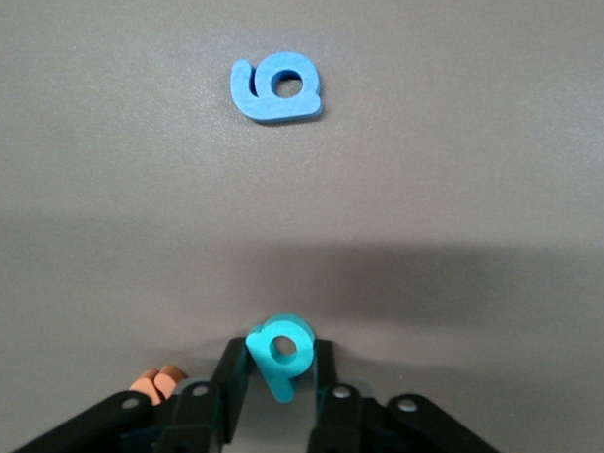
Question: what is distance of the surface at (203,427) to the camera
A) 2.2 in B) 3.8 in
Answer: B

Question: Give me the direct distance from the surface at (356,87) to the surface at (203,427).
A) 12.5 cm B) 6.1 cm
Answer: A

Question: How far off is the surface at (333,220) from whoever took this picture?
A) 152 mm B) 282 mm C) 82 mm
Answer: A

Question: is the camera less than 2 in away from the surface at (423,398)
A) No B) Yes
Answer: A

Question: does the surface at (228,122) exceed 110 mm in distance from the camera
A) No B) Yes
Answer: B

